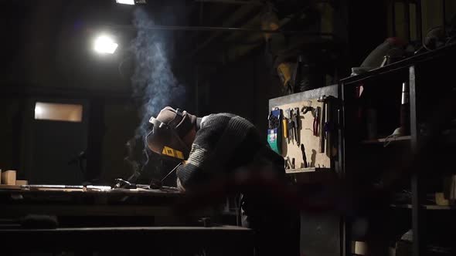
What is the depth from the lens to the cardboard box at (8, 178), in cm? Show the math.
Edge pixels: (9, 170), (9, 185)
Real span across the view ≈ 12.7 cm
Span in the image = 185 - 170 = 15 px
Focal length ≈ 470 px
Depth = focal length × real span / span in the image = 470 × 12.7 / 15 = 397.9 cm
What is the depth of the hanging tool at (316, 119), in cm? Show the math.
Edge pixels: (317, 106), (316, 136)
Real span across the view ≈ 30.9 cm
Span in the image = √((317 - 316)² + (136 - 106)²) = 30 px
Depth = focal length × real span / span in the image = 470 × 30.9 / 30 = 484.1 cm
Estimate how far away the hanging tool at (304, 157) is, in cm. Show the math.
Edge pixels: (301, 143), (306, 167)
Real span across the view ≈ 25.9 cm
Span in the image = √((306 - 301)² + (167 - 143)²) = 25 px
Depth = focal length × real span / span in the image = 470 × 25.9 / 25 = 486.9 cm
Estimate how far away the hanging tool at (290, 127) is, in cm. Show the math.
Edge pixels: (290, 108), (292, 141)
Real span across the view ≈ 36.6 cm
Span in the image = √((292 - 290)² + (141 - 108)²) = 33 px
Depth = focal length × real span / span in the image = 470 × 36.6 / 33 = 521.3 cm
